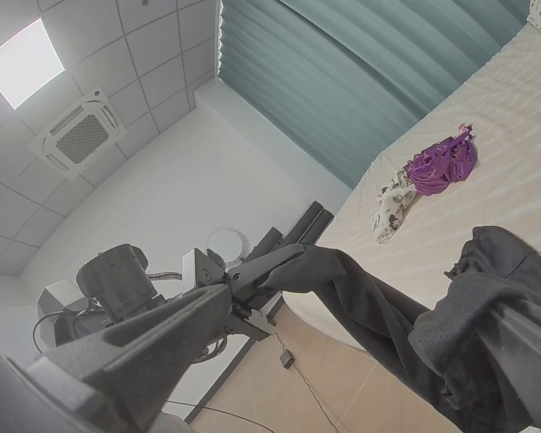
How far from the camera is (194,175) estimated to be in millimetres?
3472

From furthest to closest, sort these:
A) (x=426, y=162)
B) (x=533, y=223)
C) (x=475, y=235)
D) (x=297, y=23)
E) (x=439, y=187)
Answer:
(x=297, y=23) > (x=426, y=162) > (x=439, y=187) > (x=475, y=235) > (x=533, y=223)

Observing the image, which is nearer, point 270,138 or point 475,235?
point 475,235

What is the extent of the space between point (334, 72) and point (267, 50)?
0.886 metres

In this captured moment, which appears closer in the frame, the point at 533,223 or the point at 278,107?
the point at 533,223

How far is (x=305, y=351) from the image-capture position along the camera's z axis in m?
1.747

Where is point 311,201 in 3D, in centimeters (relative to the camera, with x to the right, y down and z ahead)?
(55.3, -19.8, 331.7)

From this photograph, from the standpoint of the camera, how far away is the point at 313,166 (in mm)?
3349

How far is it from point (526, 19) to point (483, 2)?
294 millimetres

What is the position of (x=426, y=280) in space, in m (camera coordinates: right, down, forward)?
(0.312, 0.147, 0.442)

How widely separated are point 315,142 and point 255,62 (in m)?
1.280

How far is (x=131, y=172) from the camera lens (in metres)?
3.365

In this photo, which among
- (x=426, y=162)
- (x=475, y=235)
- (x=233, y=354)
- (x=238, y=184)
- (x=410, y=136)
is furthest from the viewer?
(x=238, y=184)

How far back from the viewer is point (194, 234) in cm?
334.2

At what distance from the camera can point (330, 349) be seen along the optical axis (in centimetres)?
147.5

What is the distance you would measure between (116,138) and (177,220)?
4.247 feet

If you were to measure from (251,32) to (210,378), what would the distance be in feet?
13.471

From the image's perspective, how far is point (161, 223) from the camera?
3312 mm

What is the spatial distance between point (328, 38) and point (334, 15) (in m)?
0.227

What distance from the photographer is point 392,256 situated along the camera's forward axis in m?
0.655

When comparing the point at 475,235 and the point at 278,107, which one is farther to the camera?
the point at 278,107

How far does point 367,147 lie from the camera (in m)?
2.469

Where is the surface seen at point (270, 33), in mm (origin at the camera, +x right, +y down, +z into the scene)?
(-95, -1868, 2131)
